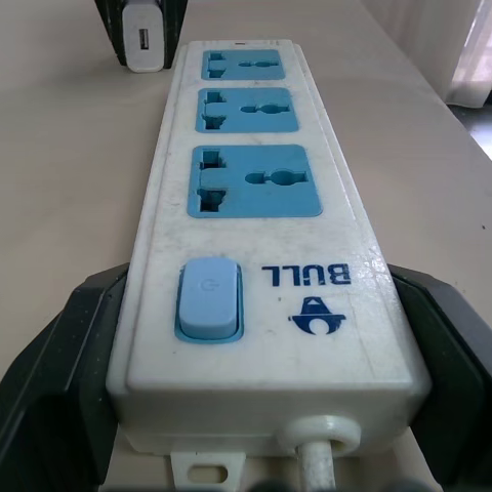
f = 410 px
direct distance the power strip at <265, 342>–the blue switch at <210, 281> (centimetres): 1.6
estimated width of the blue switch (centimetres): 1.1
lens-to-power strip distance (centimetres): 7.2
